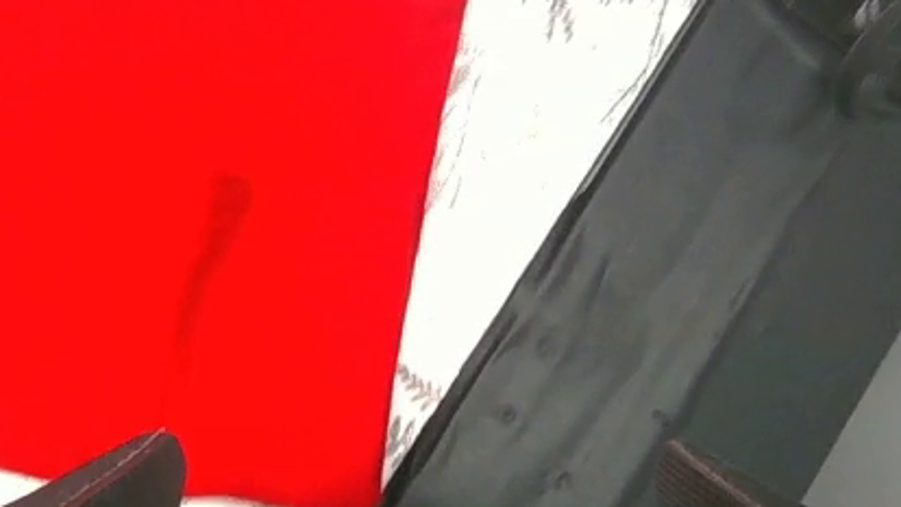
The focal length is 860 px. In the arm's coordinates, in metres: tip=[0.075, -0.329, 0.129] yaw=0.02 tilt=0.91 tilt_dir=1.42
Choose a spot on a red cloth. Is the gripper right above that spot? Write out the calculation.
Red cloth: at (92, 109)
Where the gripper would land: (342, 421)
Gap right in the image ≈ -0.071 m
Gap up in the image ≈ 0.089 m
Image right, in the arm's axes = (cos(yaw), sin(yaw)) = (cos(0.02), sin(0.02)) = (1.000, 0.020)
Image up, in the arm's axes = (-sin(yaw), cos(yaw)) = (-0.020, 1.000)
Move = gap right * image right + gap up * image up = -0.071 * (1.000, 0.020) + 0.089 * (-0.020, 1.000) = (-0.073, 0.088) m
New position = tip + move = (0.075, -0.329) + (-0.073, 0.088) = (0.002, -0.241) m
Length of the move = sqrt((-0.073)^2 + 0.088^2) = 0.114 m
Lined up (within 0.02 m)? 0.114 >= 0.02, so no
